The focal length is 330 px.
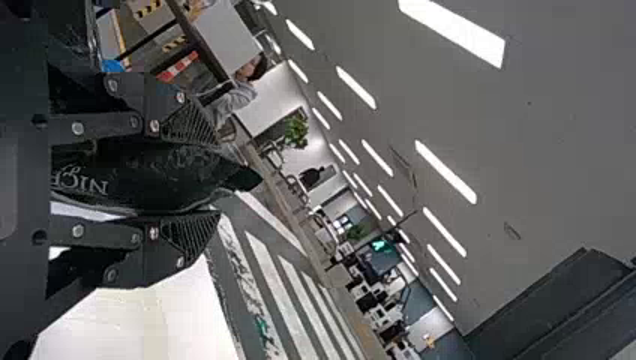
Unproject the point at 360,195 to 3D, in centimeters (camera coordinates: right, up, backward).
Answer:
(98.9, -45.2, -859.8)

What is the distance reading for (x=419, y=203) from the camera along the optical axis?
21.658 ft

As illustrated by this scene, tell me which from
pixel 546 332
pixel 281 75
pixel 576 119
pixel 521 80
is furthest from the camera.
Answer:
pixel 281 75

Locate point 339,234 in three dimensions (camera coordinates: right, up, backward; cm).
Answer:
(42.2, -143.3, -831.7)

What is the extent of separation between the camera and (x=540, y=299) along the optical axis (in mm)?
1391

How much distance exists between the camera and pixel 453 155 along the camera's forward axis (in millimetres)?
4141

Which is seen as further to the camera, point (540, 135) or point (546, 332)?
point (540, 135)

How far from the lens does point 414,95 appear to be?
161.85 inches

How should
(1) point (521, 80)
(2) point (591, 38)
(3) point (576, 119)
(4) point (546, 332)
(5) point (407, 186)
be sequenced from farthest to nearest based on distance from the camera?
(5) point (407, 186) > (1) point (521, 80) > (3) point (576, 119) > (2) point (591, 38) > (4) point (546, 332)

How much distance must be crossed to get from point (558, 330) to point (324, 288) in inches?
215.33

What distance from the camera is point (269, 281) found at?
140.13 inches

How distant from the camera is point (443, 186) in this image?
200.73 inches

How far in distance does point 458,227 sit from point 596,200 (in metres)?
3.123

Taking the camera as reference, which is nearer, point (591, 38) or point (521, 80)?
point (591, 38)

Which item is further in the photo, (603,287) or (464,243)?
(464,243)

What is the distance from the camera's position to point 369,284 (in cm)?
905.8

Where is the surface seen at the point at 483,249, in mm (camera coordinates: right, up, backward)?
(2539, -1127, -5126)

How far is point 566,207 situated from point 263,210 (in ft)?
14.300

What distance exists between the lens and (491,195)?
3.928 m

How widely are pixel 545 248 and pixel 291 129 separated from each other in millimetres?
6084

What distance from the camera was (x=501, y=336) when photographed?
4.447ft

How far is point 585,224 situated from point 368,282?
6.843 metres

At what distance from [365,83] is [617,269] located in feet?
14.714
